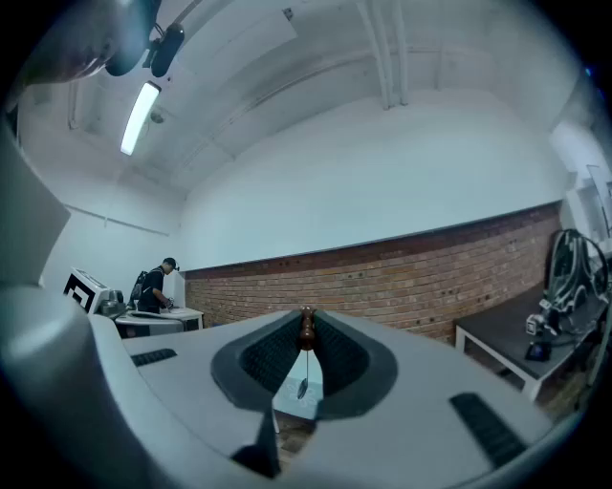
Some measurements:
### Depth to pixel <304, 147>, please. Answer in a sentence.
Seen from the camera, pixel <304, 147> lies at a depth of 1.35 metres.

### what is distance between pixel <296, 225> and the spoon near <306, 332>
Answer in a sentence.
The segment joining pixel <296, 225> and the spoon near <306, 332> has a length of 1.13 metres.

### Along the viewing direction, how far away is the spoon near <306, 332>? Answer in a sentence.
The camera sees the spoon near <306, 332> at a depth of 0.09 metres.

